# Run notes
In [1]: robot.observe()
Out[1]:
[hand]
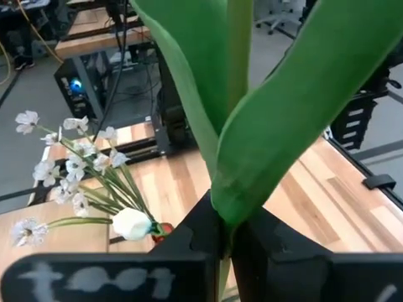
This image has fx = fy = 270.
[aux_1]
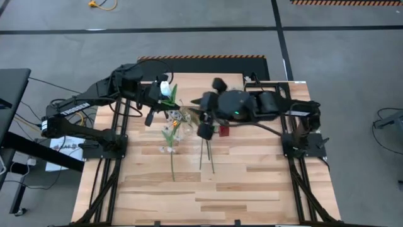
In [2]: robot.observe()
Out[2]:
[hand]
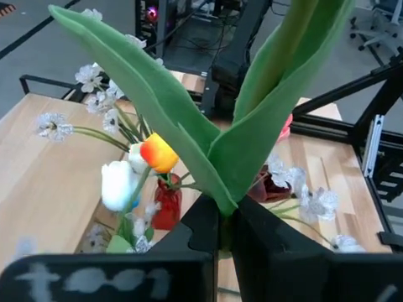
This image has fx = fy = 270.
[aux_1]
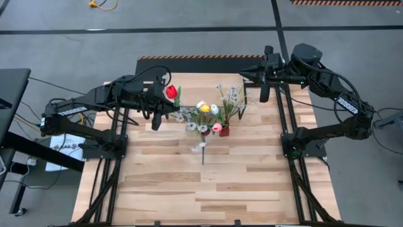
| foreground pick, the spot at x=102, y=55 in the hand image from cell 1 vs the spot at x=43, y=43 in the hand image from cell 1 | The spot at x=102, y=55 in the hand image from cell 1. |
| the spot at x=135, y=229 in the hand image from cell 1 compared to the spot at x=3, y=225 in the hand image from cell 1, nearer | The spot at x=135, y=229 in the hand image from cell 1. |
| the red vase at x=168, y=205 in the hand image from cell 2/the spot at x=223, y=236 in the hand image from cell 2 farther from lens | The red vase at x=168, y=205 in the hand image from cell 2. |
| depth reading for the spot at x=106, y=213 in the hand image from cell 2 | 0.5 metres. |
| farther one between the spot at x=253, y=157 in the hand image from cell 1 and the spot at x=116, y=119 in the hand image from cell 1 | The spot at x=116, y=119 in the hand image from cell 1. |
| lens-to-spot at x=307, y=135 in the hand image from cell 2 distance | 0.7 metres. |
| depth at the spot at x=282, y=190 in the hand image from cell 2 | 0.2 metres. |
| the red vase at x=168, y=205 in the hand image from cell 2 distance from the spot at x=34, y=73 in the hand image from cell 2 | 2.2 metres. |
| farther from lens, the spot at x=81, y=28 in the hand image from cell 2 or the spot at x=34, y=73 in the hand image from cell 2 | The spot at x=34, y=73 in the hand image from cell 2. |
